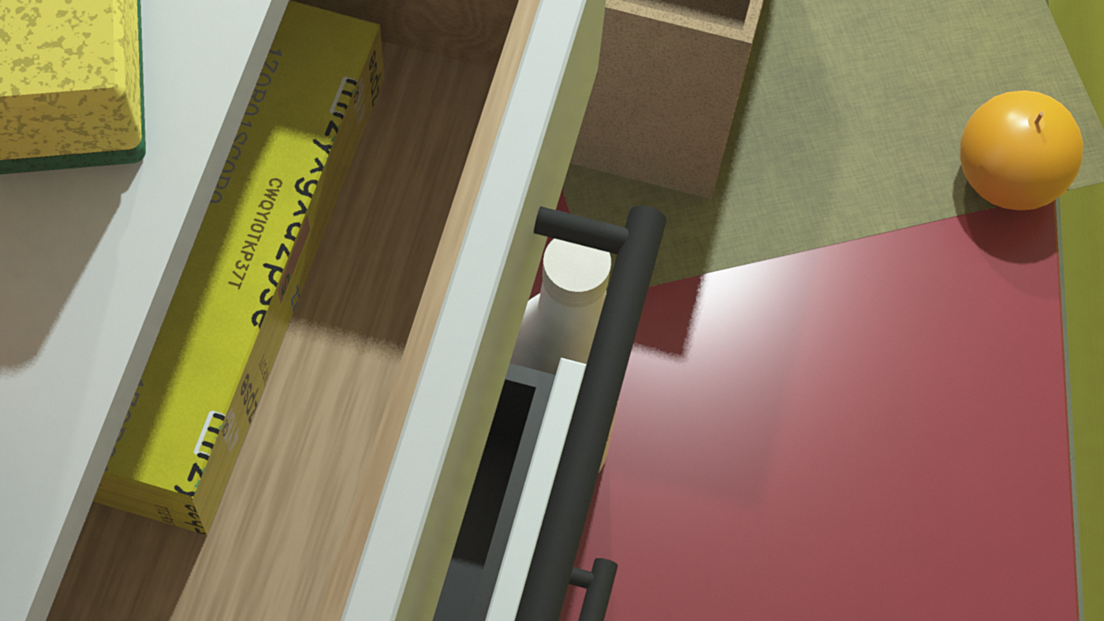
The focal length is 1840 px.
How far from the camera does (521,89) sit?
1.588 ft

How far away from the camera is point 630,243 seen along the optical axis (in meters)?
0.512

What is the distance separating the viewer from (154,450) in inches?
19.66

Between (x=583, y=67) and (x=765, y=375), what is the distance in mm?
532

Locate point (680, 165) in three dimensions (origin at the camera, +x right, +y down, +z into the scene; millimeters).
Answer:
(75, -85, 1069)

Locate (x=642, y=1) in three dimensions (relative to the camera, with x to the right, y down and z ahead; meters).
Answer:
(0.056, -0.194, 1.148)

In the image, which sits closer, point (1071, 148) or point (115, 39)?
point (115, 39)

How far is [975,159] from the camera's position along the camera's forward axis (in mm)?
1065

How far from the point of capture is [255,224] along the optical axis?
0.529 metres

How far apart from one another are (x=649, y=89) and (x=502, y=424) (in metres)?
0.231

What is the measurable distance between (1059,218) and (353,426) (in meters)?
1.512

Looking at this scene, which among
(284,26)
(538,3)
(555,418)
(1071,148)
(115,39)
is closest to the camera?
(115,39)

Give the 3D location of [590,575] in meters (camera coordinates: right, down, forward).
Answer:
(0.017, 0.118, 0.814)

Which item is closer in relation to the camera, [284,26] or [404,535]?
[404,535]

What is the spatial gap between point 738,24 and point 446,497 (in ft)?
2.381

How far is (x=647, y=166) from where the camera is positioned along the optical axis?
42.55 inches

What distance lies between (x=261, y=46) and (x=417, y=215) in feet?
0.351

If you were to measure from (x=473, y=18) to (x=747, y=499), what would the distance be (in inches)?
19.97

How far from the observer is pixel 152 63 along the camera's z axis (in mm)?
464

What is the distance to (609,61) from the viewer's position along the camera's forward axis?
0.990 metres

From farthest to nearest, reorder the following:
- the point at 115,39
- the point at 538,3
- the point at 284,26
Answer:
the point at 284,26, the point at 538,3, the point at 115,39

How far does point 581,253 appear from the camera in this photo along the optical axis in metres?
0.819
